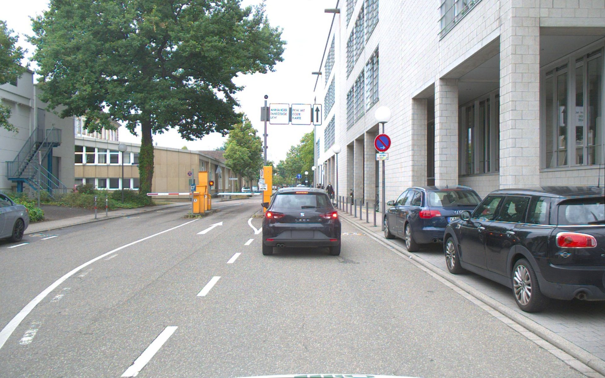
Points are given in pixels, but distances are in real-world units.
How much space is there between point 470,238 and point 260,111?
19734mm

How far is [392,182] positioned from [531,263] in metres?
18.7

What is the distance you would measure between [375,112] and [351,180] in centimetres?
1497

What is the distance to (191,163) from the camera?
5365 cm

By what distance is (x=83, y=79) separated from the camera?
29.6 metres

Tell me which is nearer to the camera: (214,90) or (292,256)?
(292,256)

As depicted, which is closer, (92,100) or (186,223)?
(186,223)

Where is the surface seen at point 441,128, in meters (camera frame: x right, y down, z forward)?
(4.49, -1.84, 16.99)

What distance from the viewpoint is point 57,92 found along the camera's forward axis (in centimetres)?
3074

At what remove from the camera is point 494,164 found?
18853mm

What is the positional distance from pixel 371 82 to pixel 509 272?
1015 inches

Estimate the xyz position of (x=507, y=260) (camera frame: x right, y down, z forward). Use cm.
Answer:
(270, 95, 687)

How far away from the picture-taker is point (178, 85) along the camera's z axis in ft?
126

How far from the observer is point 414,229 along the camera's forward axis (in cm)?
1127

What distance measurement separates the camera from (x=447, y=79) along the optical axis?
55.6 feet

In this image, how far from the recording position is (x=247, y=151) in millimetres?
67650

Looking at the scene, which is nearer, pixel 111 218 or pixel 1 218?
pixel 1 218

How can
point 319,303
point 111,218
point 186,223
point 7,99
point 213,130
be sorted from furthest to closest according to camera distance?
1. point 213,130
2. point 7,99
3. point 111,218
4. point 186,223
5. point 319,303

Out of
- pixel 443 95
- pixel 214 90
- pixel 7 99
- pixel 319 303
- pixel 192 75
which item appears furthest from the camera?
pixel 214 90

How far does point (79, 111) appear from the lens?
31.6 meters

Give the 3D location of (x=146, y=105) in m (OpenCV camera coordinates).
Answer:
(-9.87, -4.71, 31.31)

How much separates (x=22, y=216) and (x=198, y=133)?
2742 centimetres

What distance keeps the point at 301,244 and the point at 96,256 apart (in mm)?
4579
